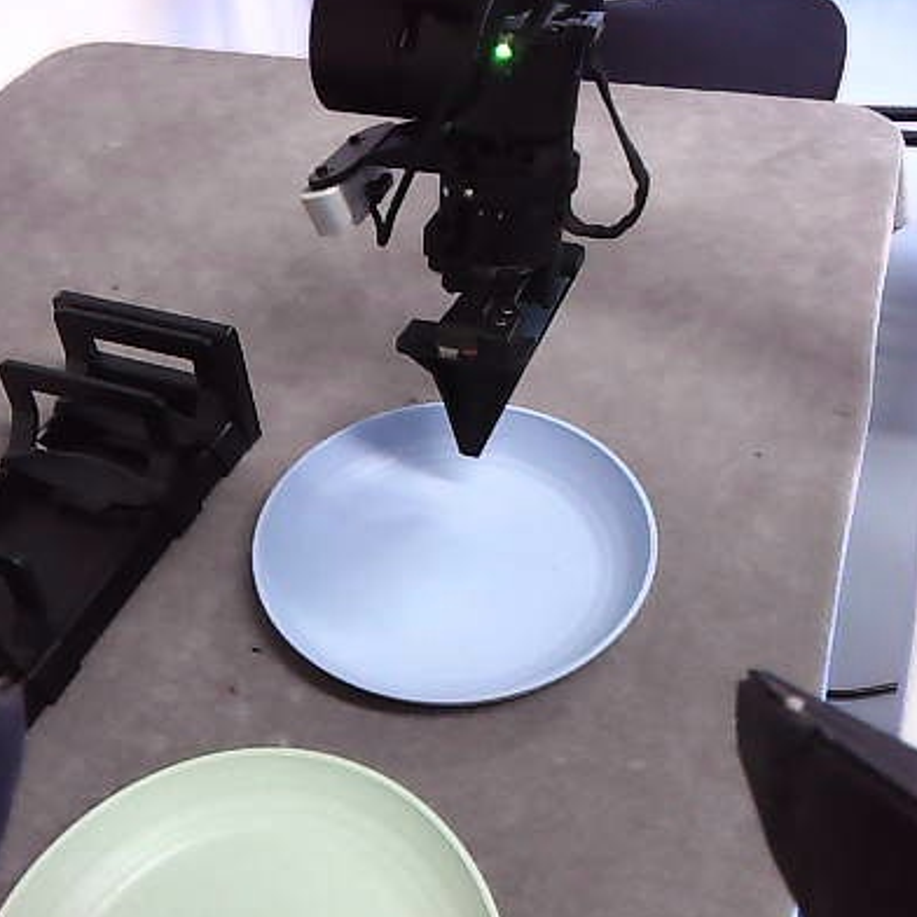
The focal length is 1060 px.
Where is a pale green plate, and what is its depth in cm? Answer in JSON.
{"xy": [258, 904], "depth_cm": 42.6}
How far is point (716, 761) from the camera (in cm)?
45.2
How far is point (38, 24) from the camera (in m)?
1.04
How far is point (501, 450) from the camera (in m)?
0.59
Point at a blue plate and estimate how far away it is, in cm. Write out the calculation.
Pixel: (436, 576)
Edge pixels: (253, 554), (656, 554)
Size in the image = 656 - 253 = 403 px
Physical size ~ 19.9 cm
Distance = focal length * physical size / size in the image = 1060 * 19.9 / 403 = 52.3 cm
